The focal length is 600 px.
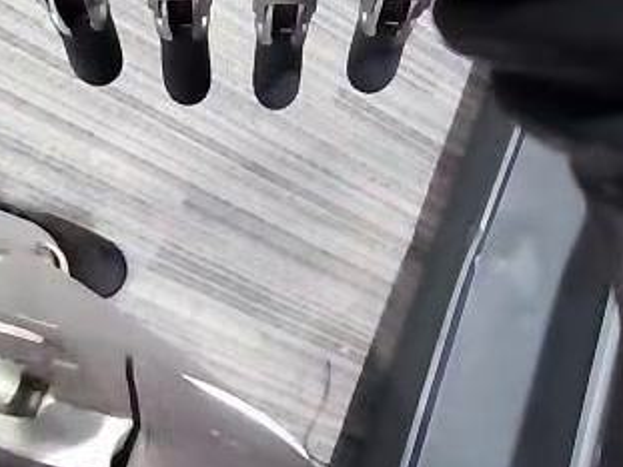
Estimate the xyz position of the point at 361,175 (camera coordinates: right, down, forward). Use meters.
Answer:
(0.056, -0.066, 0.699)

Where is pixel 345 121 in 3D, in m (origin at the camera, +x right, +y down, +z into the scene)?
(0.038, -0.127, 0.697)

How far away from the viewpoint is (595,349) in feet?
2.072

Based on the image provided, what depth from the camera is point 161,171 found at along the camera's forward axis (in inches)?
23.85

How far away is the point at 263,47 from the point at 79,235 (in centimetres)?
43.9

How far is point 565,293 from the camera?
62.6cm

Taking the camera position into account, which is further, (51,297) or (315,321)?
(315,321)

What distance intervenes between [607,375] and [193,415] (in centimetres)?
60.6

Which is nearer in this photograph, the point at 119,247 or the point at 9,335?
the point at 9,335

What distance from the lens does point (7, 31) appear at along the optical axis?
553mm

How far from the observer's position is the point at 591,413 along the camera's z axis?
2.035 ft

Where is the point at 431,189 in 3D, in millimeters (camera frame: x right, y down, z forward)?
(140, -52, 735)

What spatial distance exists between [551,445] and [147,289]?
41.4 centimetres

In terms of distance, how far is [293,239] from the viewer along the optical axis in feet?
2.165

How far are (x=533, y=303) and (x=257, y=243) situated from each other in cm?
27.7

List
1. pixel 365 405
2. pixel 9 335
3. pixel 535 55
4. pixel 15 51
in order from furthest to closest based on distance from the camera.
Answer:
pixel 365 405 > pixel 15 51 > pixel 9 335 > pixel 535 55

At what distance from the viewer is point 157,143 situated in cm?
60.6

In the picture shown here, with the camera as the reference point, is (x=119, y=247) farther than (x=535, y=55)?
Yes

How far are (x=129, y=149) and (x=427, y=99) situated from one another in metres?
0.359

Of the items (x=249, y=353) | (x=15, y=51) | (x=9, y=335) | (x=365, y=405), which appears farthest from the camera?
(x=365, y=405)

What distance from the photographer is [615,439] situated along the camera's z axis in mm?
629

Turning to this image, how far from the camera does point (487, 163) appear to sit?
2.128ft

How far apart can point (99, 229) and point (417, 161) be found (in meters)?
0.372
